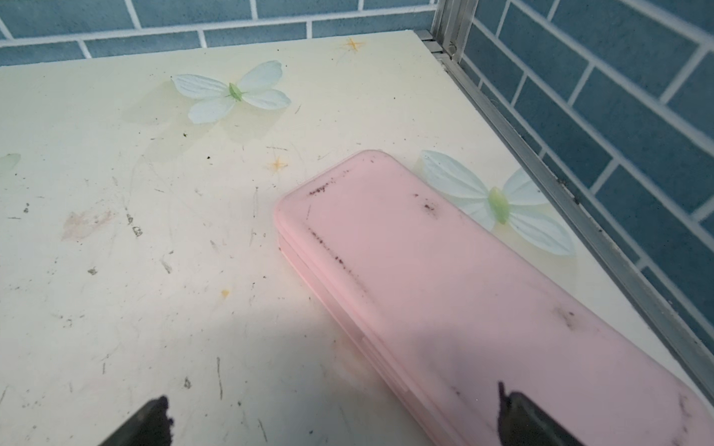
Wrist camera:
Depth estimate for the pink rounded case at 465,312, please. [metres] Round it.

Its depth is about 0.16 metres.

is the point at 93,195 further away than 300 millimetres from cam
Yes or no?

no

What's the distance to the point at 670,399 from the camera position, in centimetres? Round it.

The camera is 14 centimetres from the point at 670,399.

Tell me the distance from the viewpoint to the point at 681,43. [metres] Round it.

Depth: 0.23 metres.

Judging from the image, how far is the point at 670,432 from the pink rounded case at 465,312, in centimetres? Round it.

Best guess: 8 centimetres.

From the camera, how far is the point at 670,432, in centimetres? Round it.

14 centimetres, roughly.

